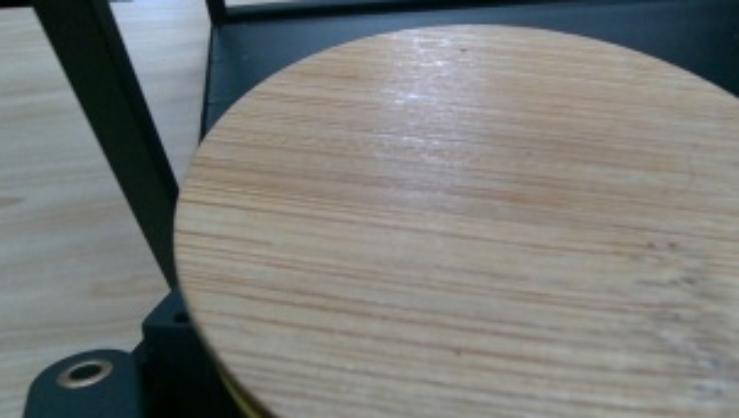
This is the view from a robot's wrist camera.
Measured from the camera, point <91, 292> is 0.180 meters away.
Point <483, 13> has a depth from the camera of 0.306 meters.
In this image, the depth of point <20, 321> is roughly 0.173 meters.
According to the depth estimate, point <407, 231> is 0.047 meters from the camera.
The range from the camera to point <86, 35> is 0.105 meters.
